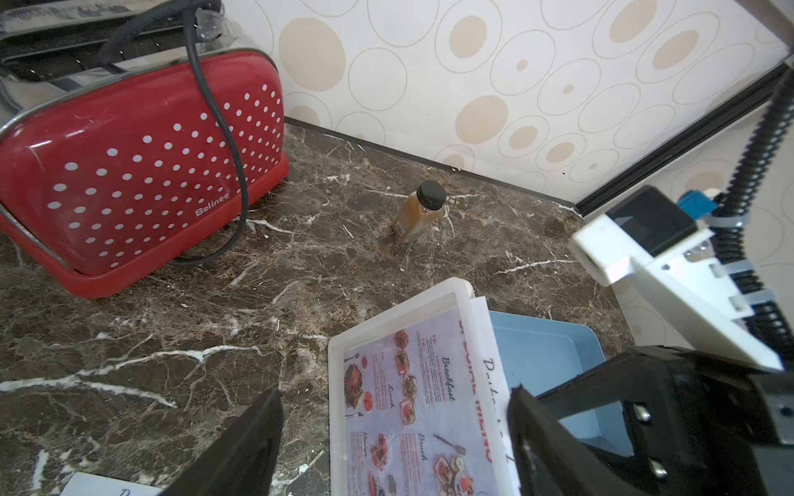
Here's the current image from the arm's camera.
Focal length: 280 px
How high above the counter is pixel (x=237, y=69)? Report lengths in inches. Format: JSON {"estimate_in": 7.2}
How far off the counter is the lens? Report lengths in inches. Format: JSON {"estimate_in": 14.6}
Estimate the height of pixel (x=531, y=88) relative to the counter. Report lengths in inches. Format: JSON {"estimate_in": 7.2}
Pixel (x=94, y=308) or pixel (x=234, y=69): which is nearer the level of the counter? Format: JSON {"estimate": "pixel (x=94, y=308)"}
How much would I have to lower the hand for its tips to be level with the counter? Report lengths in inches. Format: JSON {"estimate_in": 10.7}
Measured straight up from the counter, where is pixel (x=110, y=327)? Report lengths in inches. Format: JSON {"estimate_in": 0.0}
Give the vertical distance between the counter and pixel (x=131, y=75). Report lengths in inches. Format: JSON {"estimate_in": 7.7}
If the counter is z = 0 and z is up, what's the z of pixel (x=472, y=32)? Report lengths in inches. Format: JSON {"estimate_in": 8.5}
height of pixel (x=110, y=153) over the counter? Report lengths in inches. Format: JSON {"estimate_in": 6.5}
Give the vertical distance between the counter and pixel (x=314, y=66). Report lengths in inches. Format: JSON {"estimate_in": 3.2}
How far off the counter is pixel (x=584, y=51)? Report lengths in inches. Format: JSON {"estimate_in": 10.3}
